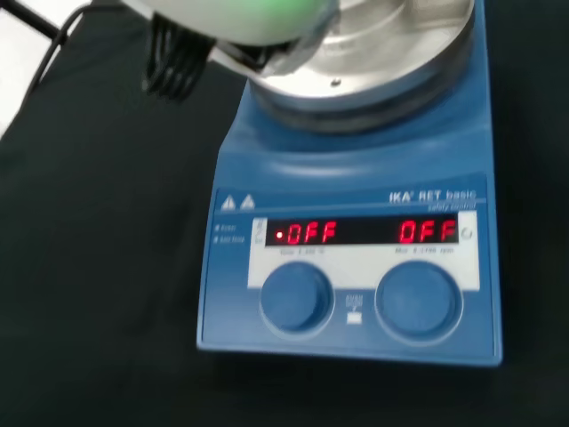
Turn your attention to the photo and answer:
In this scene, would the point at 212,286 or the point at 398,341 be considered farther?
the point at 212,286

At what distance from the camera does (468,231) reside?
0.891 ft

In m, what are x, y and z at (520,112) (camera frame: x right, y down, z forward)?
(0.152, -0.066, 0.356)

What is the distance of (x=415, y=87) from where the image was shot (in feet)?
0.986

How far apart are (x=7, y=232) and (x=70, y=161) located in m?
0.077

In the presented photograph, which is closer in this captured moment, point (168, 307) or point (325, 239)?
point (325, 239)

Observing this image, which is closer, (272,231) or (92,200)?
(272,231)

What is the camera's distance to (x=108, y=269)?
38.1cm

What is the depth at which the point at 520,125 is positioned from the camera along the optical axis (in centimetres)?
35.0

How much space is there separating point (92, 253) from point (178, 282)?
81mm

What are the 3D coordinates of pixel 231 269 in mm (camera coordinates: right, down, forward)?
(-31, 31, 306)

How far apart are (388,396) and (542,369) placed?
2.93 inches

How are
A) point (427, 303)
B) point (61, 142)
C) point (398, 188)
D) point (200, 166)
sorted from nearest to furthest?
point (427, 303)
point (398, 188)
point (200, 166)
point (61, 142)

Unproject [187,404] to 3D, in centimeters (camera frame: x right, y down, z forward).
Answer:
(-5.6, 10.6, 30.5)

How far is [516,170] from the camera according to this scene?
13.05 inches

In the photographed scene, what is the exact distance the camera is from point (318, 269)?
28.9 centimetres

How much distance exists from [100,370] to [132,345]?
2.4cm

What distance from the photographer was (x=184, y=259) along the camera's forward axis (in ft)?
1.202

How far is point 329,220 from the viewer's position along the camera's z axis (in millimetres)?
298

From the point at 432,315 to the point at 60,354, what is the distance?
9.27 inches

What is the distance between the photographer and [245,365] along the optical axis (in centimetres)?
30.8

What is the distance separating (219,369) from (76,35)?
45.2cm

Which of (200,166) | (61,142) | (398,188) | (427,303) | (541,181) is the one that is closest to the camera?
(427,303)
